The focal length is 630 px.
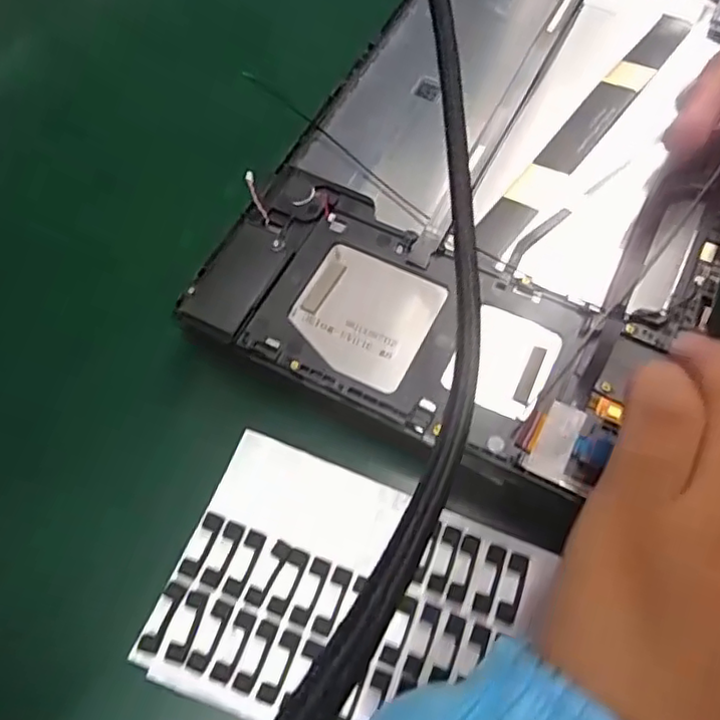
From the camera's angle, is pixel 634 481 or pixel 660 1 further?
pixel 660 1

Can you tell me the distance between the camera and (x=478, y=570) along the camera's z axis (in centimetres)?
18.1

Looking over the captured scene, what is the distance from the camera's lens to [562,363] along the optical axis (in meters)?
0.18

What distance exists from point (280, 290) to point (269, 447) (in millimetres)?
49

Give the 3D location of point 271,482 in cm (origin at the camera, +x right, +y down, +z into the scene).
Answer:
(-2.7, 3.8, 19.5)

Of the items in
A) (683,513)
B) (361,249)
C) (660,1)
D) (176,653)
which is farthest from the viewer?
(660,1)

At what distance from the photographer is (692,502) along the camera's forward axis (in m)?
0.11

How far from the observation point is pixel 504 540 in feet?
0.60

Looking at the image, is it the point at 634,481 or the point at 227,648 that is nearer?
the point at 634,481

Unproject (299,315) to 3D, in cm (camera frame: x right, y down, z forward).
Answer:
(-1.8, -1.3, 19.8)

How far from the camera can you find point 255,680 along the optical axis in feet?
0.56

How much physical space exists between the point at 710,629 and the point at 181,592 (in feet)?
0.45

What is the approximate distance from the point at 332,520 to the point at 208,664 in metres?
0.05

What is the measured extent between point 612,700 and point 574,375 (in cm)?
9.5

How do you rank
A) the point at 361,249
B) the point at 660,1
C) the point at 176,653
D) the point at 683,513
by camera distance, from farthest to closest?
the point at 660,1
the point at 361,249
the point at 176,653
the point at 683,513

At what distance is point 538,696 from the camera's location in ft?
0.38

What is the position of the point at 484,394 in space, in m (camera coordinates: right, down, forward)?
(0.037, 0.010, 0.183)

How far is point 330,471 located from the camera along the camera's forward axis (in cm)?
19.6

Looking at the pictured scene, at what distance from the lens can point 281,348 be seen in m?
0.19

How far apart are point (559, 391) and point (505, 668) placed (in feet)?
0.27

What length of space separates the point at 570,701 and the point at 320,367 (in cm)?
11.0

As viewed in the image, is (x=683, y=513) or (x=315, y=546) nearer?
(x=683, y=513)

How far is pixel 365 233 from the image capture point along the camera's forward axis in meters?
0.21
